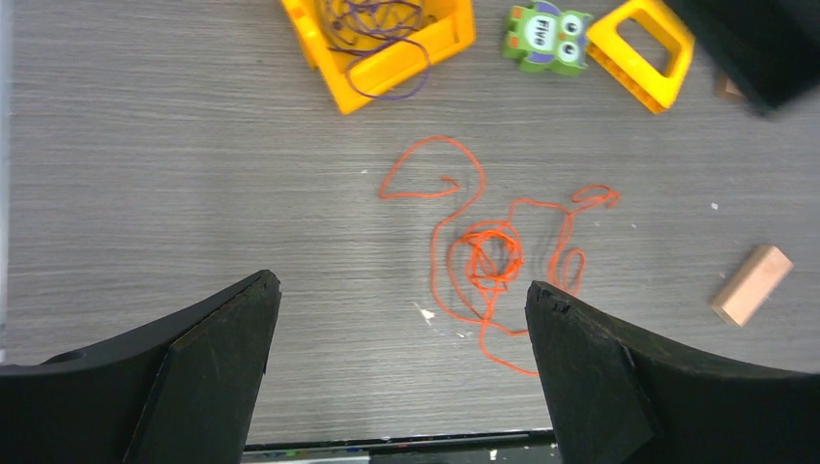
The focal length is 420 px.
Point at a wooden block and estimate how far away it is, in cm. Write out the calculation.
Pixel: (767, 266)
Edges: (723, 318), (779, 251)
Apparent size = sqrt((779 - 723)^2 + (318 - 251)^2) = 87 px
Physical size: about 7.9 cm
Distance = focal length * physical size / apparent size = 420 * 7.9 / 87 = 38.1 cm
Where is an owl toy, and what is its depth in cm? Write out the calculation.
Pixel: (544, 39)
Edges: (507, 33), (587, 42)
Apparent size = sqrt((587 - 507)^2 + (42 - 33)^2) = 81 px
Physical size: about 6.9 cm
Distance = focal length * physical size / apparent size = 420 * 6.9 / 81 = 35.8 cm
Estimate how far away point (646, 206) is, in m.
0.37
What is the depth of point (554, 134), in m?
0.36
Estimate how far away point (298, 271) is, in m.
0.34
